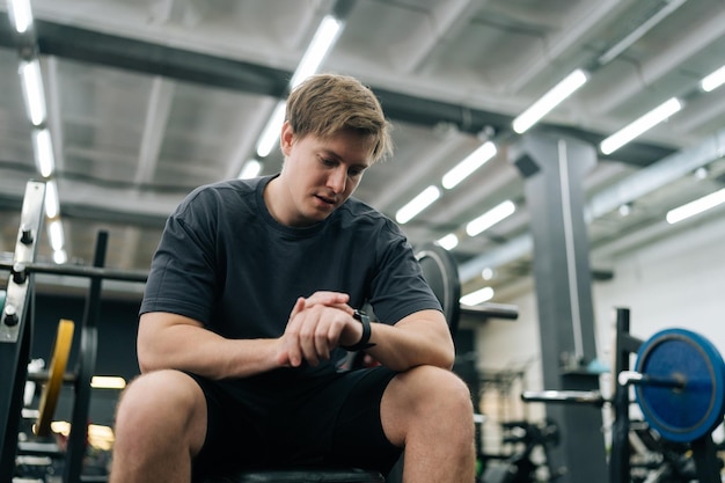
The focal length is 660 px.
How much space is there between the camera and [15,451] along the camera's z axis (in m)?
1.59

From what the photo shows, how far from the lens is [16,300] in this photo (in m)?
1.52

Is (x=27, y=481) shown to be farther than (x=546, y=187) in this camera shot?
No

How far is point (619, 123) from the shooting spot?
5941mm

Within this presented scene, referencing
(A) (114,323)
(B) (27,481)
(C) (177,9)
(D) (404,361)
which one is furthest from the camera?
(A) (114,323)

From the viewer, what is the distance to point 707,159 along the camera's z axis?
214 inches

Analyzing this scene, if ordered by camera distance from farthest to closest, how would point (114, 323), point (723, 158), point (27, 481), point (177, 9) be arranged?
point (114, 323), point (723, 158), point (177, 9), point (27, 481)

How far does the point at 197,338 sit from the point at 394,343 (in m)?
0.31

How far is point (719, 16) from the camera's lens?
4.57m

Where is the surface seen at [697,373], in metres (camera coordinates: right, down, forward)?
(1.11, 0.44, 2.16)

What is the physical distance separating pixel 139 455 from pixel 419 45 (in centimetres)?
450

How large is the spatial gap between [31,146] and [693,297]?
7798 millimetres

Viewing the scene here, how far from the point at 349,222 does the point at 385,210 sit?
22.5 feet

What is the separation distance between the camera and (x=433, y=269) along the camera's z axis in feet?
5.03

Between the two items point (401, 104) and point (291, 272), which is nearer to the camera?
point (291, 272)

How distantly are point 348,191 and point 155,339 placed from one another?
445mm

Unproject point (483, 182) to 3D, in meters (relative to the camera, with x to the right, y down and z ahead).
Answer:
(1.38, -0.68, 7.50)

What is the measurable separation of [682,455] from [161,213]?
6.09 metres

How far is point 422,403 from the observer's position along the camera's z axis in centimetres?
100

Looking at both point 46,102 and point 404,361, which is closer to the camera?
point 404,361

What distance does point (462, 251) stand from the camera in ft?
32.1

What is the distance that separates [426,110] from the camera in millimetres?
5367

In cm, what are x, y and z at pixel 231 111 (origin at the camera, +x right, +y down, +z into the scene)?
(-120, -118, 597)
